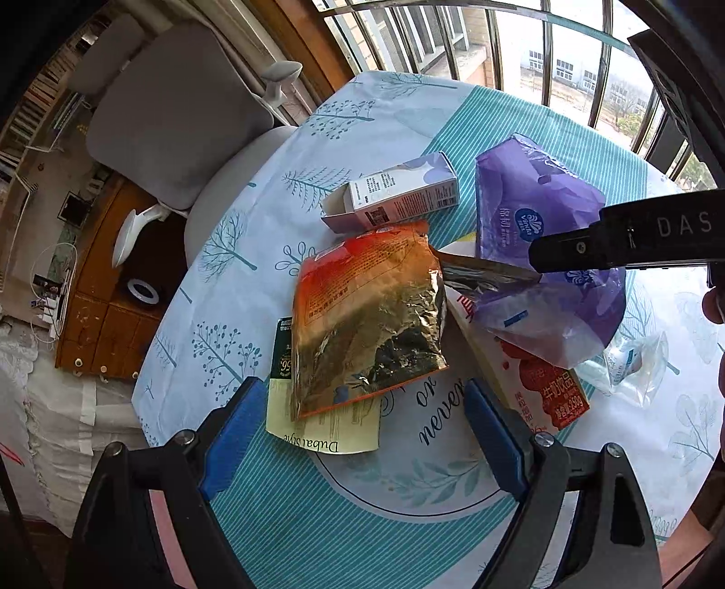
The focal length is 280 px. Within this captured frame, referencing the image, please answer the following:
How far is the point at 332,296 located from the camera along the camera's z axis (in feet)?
0.568

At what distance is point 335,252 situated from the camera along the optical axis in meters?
0.205

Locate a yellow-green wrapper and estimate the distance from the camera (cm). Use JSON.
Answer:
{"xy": [317, 426], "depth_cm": 16.0}

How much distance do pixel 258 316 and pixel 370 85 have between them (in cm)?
34.6

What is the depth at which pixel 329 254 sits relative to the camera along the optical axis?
210 mm

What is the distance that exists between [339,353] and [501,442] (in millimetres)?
98

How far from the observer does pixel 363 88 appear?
1.014 ft

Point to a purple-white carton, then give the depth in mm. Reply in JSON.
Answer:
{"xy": [399, 195], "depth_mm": 196}

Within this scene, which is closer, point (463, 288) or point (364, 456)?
point (463, 288)

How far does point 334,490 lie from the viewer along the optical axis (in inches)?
7.38

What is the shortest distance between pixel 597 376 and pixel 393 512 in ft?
0.587

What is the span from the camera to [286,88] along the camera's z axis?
60.9 cm

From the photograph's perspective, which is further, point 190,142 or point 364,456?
point 190,142

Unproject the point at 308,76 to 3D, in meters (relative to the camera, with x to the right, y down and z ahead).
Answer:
(-0.161, -0.711, 0.632)

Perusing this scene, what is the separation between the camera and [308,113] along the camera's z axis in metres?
0.727

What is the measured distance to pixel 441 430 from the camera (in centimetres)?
17.5

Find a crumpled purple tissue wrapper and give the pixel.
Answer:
(502, 211)

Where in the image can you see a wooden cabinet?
[109, 317]

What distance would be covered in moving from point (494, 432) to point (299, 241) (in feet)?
0.774

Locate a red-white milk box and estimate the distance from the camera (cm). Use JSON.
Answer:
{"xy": [548, 390], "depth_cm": 12.4}

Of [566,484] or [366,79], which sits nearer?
[566,484]

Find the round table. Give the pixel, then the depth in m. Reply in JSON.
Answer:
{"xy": [272, 521], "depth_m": 0.195}

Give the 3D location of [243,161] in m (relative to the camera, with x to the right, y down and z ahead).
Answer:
(-0.335, -0.417, 0.666)
